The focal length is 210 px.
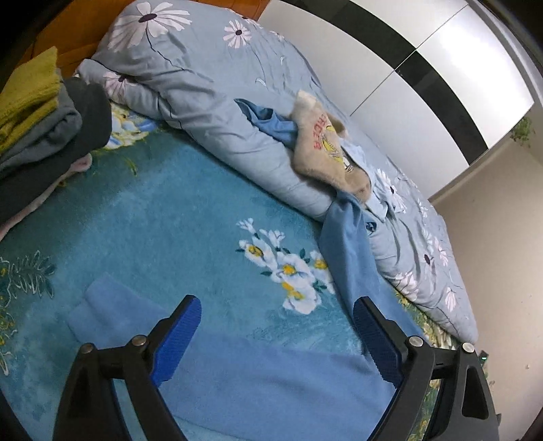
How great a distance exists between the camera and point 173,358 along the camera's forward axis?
7.2 centimetres

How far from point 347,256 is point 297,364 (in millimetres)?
206

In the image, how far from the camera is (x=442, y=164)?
1.194m

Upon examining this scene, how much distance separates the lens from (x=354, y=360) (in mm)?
299

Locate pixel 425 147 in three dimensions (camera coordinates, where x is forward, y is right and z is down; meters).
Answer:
(1.182, 1.162, -0.696)

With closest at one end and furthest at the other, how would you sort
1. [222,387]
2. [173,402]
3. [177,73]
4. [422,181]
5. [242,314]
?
1. [173,402]
2. [222,387]
3. [242,314]
4. [177,73]
5. [422,181]

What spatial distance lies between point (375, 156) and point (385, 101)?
0.662m

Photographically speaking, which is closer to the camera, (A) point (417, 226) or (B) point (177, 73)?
(B) point (177, 73)

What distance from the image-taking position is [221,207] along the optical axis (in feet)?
1.077

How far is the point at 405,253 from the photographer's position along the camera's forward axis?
490 millimetres

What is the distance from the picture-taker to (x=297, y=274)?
340 mm

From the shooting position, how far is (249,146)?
0.368 metres

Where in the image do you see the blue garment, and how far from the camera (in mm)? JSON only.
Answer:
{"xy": [258, 380], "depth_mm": 220}

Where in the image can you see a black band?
(424, 68)

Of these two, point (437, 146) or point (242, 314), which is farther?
point (437, 146)

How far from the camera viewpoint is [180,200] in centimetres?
29.4

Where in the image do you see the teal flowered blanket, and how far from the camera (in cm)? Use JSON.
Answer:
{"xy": [163, 210], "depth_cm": 27.1}

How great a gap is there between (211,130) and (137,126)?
0.168 meters

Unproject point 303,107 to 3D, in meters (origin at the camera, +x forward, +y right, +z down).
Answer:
(0.446, 0.073, -0.329)

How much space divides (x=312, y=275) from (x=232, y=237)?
0.152 meters
